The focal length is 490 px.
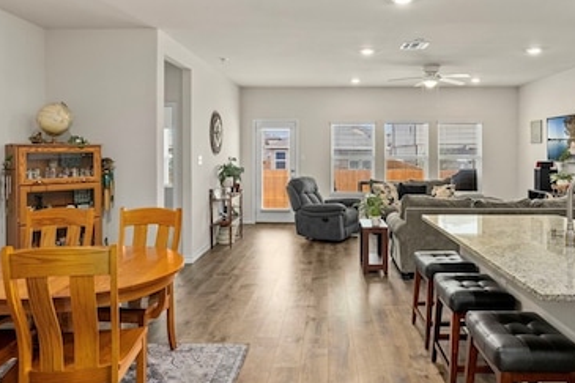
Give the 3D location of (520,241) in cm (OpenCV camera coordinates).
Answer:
(126, 27, 257)

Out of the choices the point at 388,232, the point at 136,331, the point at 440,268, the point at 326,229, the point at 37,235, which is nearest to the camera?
the point at 136,331

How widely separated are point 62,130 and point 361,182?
5836mm

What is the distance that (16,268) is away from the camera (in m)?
2.07

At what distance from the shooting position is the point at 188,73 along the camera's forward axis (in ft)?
19.9

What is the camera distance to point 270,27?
15.3 feet

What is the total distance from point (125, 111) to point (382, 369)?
3436 mm

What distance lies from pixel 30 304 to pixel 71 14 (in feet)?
10.3

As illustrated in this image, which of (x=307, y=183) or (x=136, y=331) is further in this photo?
(x=307, y=183)

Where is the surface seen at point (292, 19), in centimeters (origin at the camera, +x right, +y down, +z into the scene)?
(5, -158, 437)

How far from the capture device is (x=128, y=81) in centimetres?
491

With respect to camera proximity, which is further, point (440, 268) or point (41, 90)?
point (41, 90)

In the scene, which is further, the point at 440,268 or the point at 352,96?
the point at 352,96

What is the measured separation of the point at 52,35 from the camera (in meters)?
4.98

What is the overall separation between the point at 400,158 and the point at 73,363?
25.6 feet

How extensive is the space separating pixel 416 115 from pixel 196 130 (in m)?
4.66

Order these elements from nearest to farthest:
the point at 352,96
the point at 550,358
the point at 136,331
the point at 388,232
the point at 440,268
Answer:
the point at 550,358, the point at 136,331, the point at 440,268, the point at 388,232, the point at 352,96

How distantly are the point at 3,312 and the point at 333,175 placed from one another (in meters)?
7.46

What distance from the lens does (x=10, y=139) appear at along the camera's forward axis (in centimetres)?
452

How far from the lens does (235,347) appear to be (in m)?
3.52

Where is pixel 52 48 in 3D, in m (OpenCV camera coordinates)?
(-2.35, -1.46, 5.00)

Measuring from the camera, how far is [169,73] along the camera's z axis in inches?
246

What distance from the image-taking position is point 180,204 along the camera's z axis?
6.18 metres
